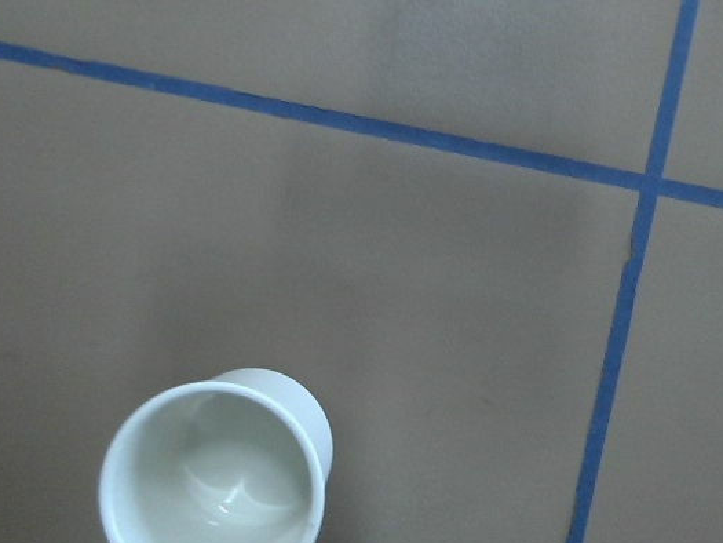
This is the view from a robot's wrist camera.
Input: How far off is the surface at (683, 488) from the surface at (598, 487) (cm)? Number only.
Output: 4.7
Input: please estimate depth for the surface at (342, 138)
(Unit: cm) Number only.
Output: 36.3
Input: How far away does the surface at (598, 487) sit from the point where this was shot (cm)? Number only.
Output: 35.1
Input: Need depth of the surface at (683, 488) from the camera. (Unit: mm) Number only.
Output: 349
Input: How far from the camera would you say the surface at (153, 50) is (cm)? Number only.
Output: 36.9
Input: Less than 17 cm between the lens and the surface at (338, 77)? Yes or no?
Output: no
